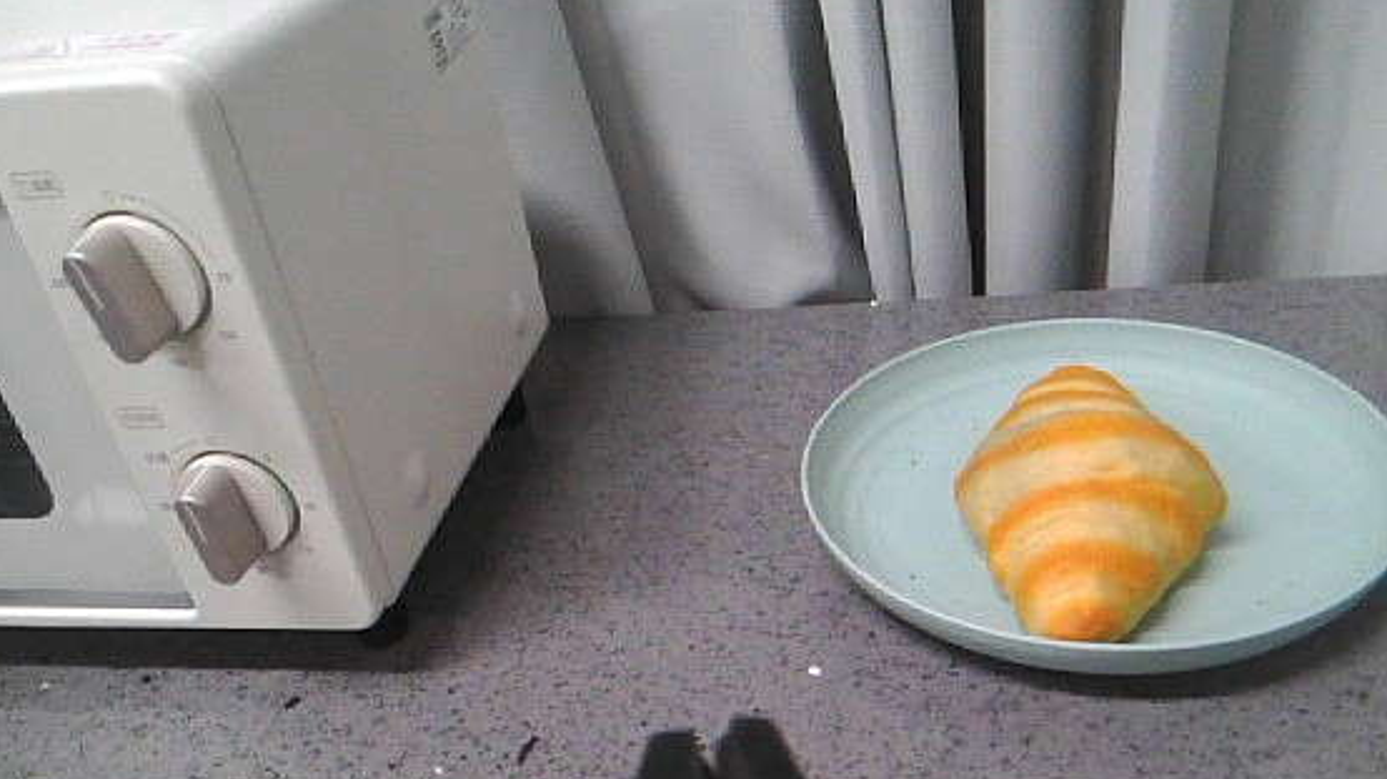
1. In the real world, how wide is the golden-brown striped bread seen at [1090, 499]?
a. 0.150 m b. 0.042 m c. 0.080 m
c. 0.080 m
